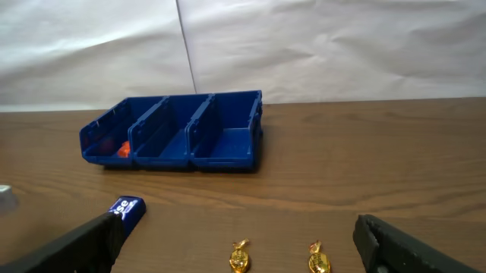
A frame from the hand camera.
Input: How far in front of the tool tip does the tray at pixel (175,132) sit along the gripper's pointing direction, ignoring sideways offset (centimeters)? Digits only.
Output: 39.1
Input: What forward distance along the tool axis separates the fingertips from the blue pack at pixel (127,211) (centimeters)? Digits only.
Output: 16.0
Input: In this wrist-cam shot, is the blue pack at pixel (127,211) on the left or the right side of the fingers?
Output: left
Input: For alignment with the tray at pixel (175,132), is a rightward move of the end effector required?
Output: No
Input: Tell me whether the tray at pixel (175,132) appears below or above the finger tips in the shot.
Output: Above
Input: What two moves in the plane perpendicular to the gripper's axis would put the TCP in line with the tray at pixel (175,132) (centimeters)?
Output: left: 14.6 / down: 16.2
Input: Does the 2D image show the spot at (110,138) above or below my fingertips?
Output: Above
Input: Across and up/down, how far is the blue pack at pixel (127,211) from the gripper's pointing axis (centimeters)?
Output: left: 14.9 / down: 15.9
